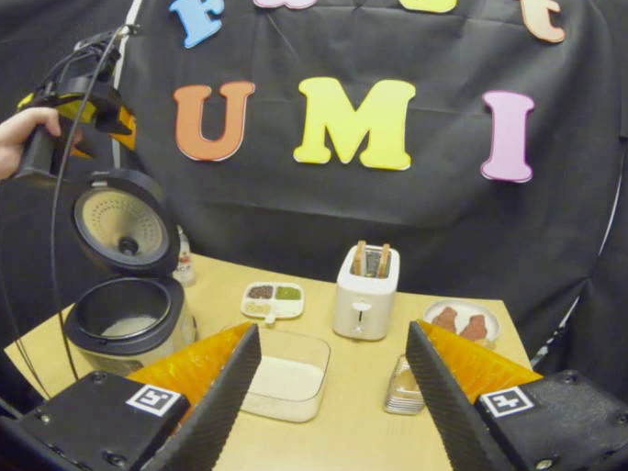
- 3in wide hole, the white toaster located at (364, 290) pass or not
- No.
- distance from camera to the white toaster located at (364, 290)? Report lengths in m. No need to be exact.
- About 0.56m.
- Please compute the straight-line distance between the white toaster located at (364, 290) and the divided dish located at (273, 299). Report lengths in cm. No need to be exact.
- About 29cm.
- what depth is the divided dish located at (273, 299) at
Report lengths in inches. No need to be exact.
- About 29in.
